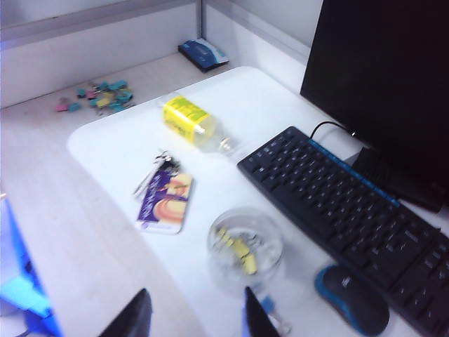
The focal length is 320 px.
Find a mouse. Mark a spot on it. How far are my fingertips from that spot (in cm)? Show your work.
Where the fingertips would meet: at (198, 291), depth ≈ 9.6 cm
Mouse: at (354, 300), depth ≈ 39.1 cm
Ahead = object depth - fingertip depth = 39.1 - 9.6 = 29.5 cm
Right of the fingertips ≈ 16.2 cm
Down from the fingertips ≈ 12.4 cm
Distance = √(ahead² + right² + down²) = √(29.5² + 16.2² + 12.4²) = 35.9 cm
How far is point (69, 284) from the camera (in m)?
0.477
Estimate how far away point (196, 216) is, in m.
0.500
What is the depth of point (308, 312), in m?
0.412
